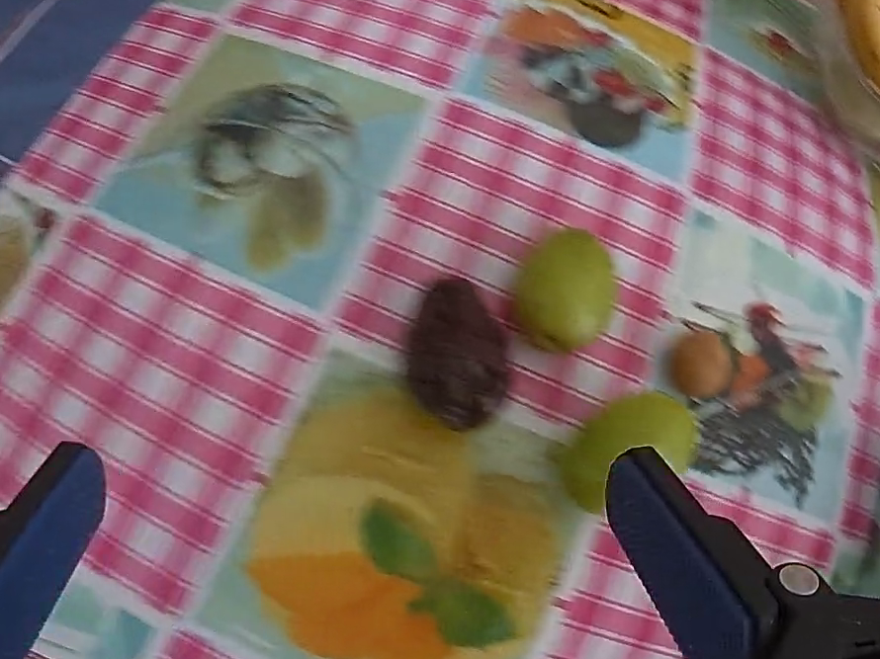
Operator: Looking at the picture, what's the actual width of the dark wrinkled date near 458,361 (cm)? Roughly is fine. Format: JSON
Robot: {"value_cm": 3}
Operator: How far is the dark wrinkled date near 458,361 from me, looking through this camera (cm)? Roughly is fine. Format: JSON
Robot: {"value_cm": 19}
